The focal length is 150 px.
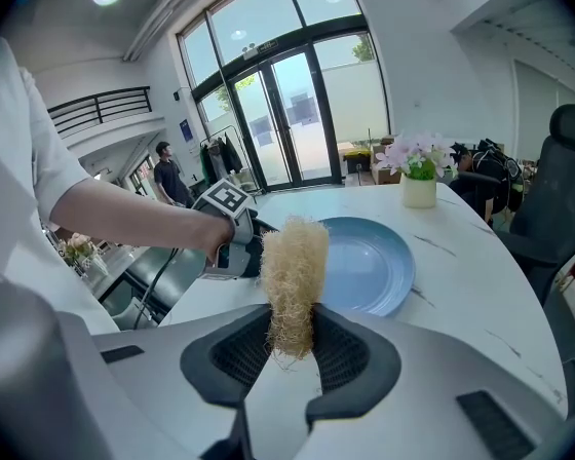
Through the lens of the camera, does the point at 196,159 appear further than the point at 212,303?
Yes

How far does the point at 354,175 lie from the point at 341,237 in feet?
7.085

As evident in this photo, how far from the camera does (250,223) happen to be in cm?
24.4

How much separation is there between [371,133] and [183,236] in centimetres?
280.5

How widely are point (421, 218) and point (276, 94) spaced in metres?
2.958

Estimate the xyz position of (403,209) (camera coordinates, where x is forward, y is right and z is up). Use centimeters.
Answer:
(35.8, 31.2, 5.3)

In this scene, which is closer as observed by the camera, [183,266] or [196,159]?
[183,266]

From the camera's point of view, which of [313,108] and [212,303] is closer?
[212,303]

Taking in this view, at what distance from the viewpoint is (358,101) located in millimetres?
1826

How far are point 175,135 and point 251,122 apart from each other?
2.024 meters

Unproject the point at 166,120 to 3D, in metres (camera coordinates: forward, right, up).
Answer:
(2.715, -2.925, 2.607)

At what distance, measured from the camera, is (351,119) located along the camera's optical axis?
6.658 feet

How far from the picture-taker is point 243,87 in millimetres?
2200

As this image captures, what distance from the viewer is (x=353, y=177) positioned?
2.070 meters

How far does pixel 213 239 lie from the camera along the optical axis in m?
0.220

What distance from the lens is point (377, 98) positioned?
1.690 meters

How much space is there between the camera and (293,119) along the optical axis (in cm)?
233.3
